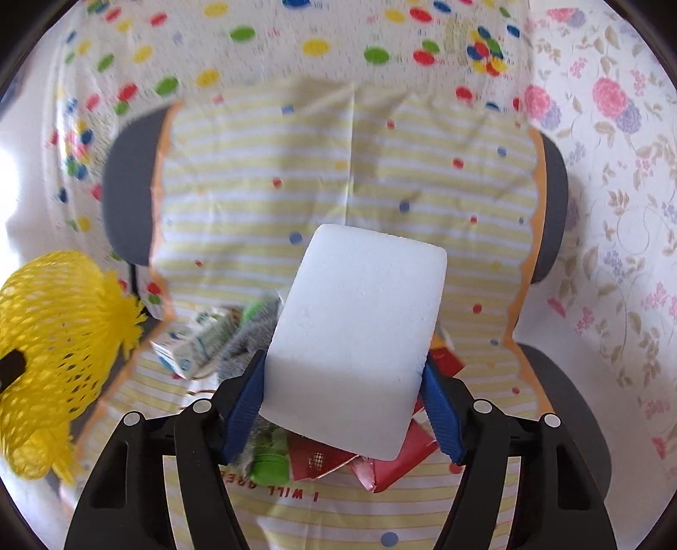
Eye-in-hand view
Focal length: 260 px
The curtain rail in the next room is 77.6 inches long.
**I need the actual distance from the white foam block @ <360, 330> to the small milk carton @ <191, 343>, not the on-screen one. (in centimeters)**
About 25.2 cm.

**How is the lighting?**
Bright, with glare at the left edge

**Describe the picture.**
A black gripper with blue pads holds a white rounded block above a striped, dotted cloth draped over a dark chair, with a pile of small items behind it and a yellow mesh item on the left.

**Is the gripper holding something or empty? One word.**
Holding

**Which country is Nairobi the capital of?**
Nairobi is the capital of Kenya.

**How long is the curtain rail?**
The curtain rail is 77.6 inches long.

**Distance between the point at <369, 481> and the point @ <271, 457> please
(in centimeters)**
About 8.9 cm.

